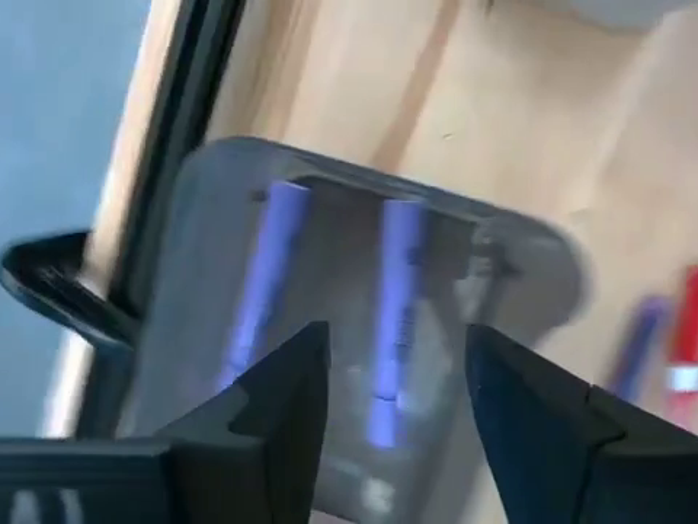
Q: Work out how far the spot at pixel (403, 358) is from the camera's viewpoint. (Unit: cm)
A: about 23.5 cm
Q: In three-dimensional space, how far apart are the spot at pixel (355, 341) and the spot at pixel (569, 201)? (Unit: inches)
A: about 4.8 in
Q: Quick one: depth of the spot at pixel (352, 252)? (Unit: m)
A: about 0.232 m
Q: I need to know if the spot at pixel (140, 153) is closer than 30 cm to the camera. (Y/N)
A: Y
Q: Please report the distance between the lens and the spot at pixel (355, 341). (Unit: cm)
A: about 23.8 cm
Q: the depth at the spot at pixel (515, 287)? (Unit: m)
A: about 0.223 m
